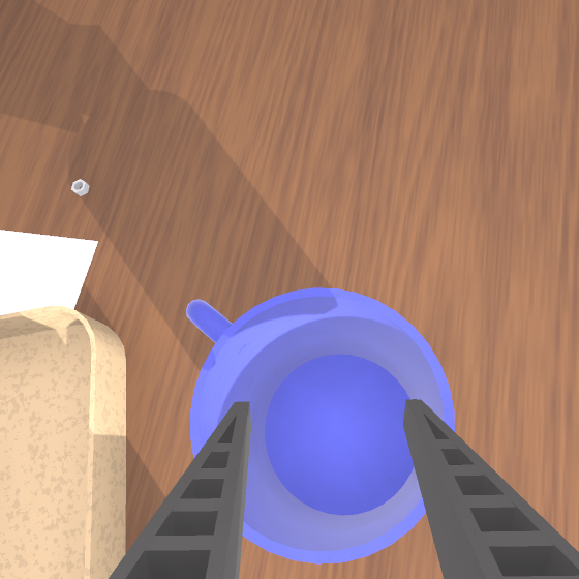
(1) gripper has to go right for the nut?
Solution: No.
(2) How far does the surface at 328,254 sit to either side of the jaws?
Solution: It comes to 1.2 centimetres right.
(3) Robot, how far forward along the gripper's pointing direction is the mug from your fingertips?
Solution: Approx. 7.7 centimetres.
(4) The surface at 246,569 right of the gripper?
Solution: No.
